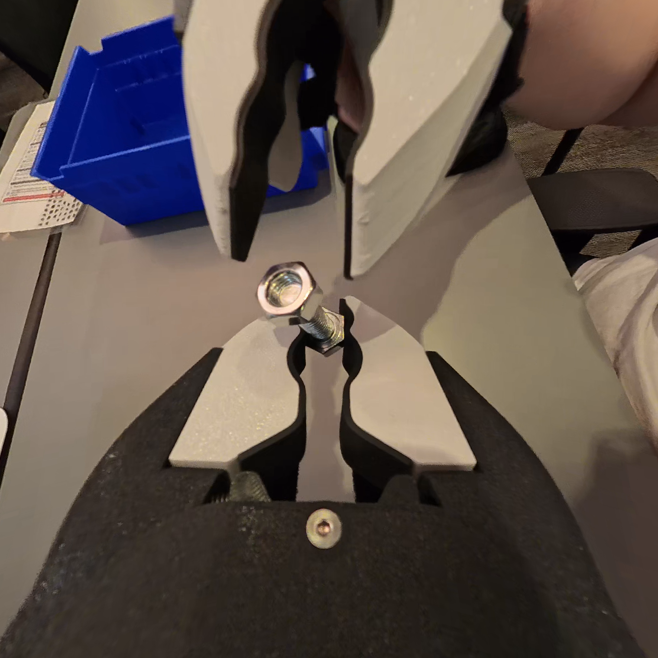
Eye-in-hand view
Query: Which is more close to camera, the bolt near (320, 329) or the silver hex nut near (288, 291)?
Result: silver hex nut
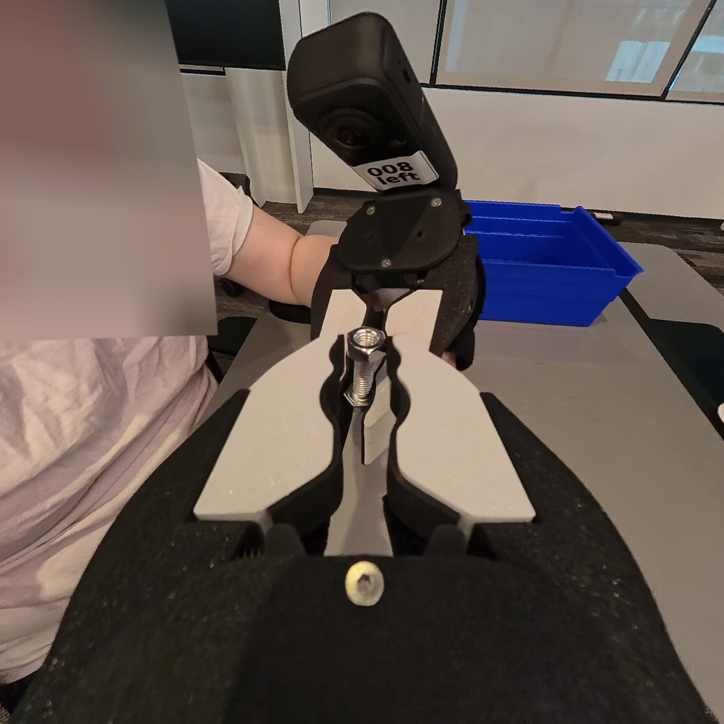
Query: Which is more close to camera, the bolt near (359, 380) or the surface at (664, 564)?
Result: bolt near (359, 380)
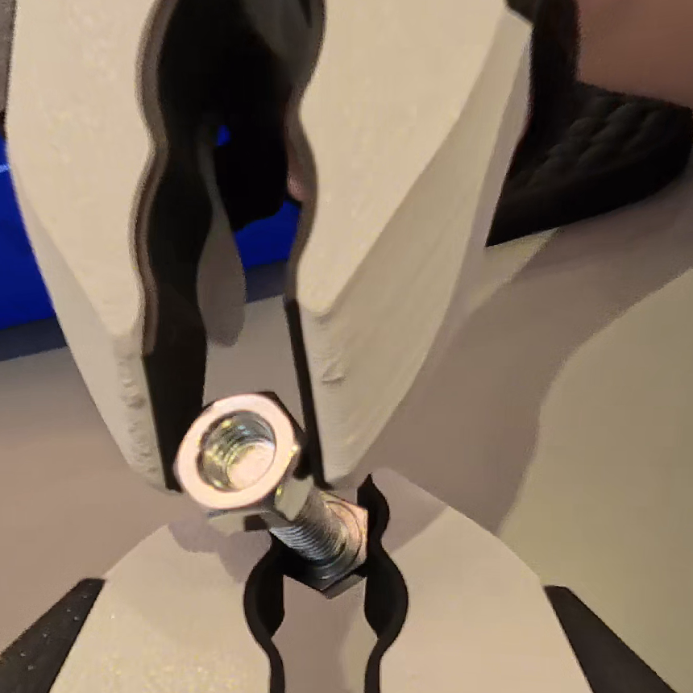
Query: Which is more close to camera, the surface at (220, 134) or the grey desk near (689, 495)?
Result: surface at (220, 134)
